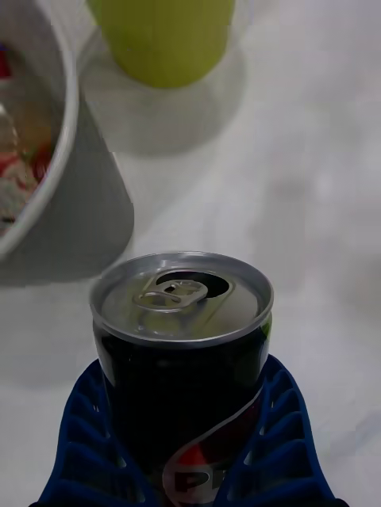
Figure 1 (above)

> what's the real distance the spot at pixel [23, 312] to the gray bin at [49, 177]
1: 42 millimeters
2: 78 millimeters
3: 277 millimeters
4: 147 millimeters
3
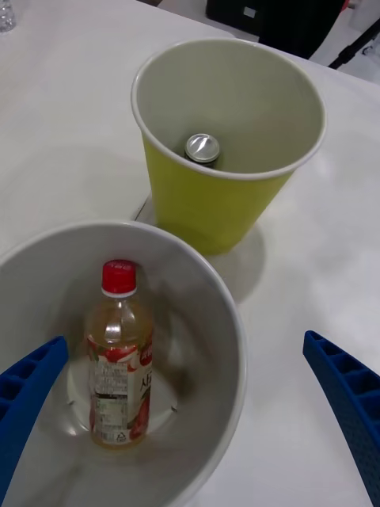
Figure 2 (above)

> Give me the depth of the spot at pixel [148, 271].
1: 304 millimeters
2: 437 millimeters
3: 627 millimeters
1
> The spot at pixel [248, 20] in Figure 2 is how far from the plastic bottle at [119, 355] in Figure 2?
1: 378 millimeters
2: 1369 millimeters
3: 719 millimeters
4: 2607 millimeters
4
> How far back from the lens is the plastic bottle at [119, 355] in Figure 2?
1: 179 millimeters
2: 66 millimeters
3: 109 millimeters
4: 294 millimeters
4
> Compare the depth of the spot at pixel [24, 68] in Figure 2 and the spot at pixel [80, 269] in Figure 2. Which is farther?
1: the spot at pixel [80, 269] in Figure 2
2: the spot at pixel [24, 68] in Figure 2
2
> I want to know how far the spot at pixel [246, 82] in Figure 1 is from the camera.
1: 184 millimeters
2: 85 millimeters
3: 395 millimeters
3
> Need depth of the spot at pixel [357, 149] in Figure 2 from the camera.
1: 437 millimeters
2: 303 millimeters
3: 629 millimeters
3
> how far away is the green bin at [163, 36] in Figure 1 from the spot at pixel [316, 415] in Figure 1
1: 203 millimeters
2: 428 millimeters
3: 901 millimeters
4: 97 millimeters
2
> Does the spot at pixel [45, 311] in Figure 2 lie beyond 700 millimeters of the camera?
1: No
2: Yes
1
